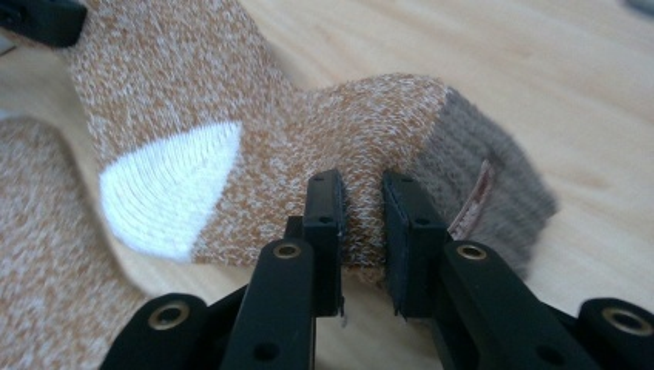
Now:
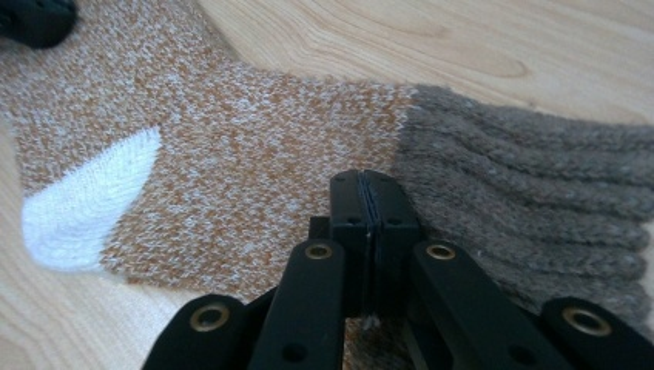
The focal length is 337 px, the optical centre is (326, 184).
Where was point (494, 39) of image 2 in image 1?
[479, 102]
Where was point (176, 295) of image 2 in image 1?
hidden
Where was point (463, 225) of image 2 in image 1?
hidden
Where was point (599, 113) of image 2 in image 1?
[563, 172]
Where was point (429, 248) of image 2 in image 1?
on the gripper
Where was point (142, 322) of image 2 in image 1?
hidden
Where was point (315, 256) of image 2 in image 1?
on the gripper
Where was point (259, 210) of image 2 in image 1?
hidden
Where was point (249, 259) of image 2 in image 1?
hidden
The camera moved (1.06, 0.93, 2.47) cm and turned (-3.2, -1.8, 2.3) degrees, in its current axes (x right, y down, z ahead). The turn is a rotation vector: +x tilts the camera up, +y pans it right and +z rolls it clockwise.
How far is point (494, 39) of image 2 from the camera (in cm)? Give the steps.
In image 1: (479, 102)
Lens distortion: small
Corrected for the turn = (479, 102) rotated by (3.2, 1.8, -2.3) degrees = (491, 74)
Disparity in y = 74 - 39 = 35 px
Pixels from centre = 74 - 184 = -110 px
Depth = (focal length * move down - pixels from centre * move ahead) / disparity = (337 * 0.93 - (-110) * 2.47) / 35 = (313.41 - (-271.7)) / 35 = 585.11 / 35 = 16.7 cm
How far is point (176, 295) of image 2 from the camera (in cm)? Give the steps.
In image 1: hidden, so can't triangulate
Depth by eye ≈ 10.2 cm
